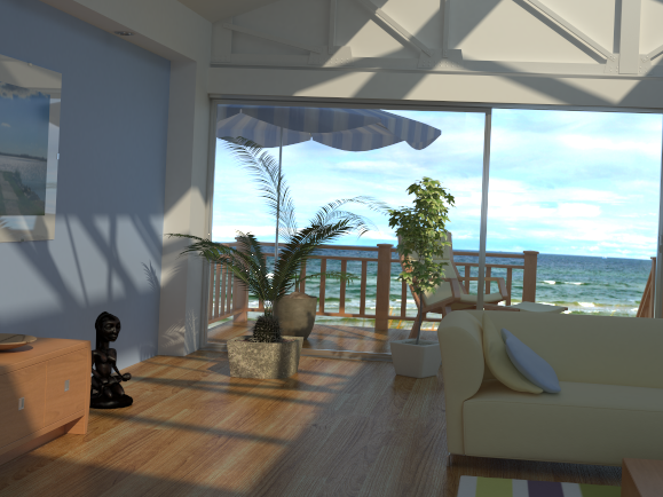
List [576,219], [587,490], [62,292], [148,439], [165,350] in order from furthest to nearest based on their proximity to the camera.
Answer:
1. [576,219]
2. [165,350]
3. [62,292]
4. [148,439]
5. [587,490]

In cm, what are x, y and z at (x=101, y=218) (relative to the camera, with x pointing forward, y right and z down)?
(651, -145, -19)

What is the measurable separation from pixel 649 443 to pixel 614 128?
32.9 feet

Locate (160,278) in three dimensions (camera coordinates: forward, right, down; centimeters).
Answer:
(769, -127, 22)

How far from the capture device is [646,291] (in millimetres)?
9964

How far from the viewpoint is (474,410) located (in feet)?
15.0

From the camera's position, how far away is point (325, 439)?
5.15 meters

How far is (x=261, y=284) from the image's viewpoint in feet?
23.3

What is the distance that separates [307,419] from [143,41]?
2.81 meters

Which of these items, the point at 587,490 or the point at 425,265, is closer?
the point at 587,490

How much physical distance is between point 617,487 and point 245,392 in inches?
105

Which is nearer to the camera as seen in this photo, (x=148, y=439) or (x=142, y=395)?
(x=148, y=439)

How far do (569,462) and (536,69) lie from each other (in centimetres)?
380

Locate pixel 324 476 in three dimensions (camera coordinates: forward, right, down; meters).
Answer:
(4.44, -0.03, 0.98)

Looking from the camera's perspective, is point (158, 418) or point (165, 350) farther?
point (165, 350)

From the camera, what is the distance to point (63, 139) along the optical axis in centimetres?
589

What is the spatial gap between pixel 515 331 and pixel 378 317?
2.70 m

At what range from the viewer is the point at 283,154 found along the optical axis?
7.94m

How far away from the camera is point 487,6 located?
25.0ft

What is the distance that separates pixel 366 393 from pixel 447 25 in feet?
9.60

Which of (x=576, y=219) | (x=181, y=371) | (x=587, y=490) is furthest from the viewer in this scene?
(x=576, y=219)

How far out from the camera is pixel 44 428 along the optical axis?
15.2 feet

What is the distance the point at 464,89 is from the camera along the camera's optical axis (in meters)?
7.56
